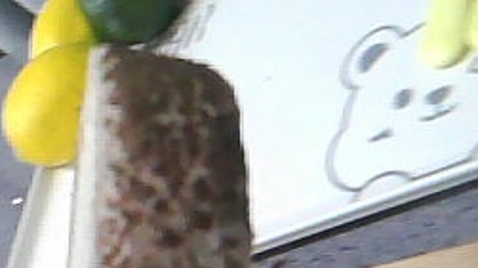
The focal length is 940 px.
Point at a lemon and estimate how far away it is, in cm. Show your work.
Location: (40, 118)
Edge pixels: (34, 162), (50, 50)
Span in the image = √((50 − 34)² + (162 − 50)²) = 113 px
Physical span ≈ 7.3 cm
Distance = focal length × physical span ÷ span in the image = 940 × 7.3 ÷ 113 = 60.7 cm
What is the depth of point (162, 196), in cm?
9.3
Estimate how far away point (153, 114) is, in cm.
9.6
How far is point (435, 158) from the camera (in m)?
0.37
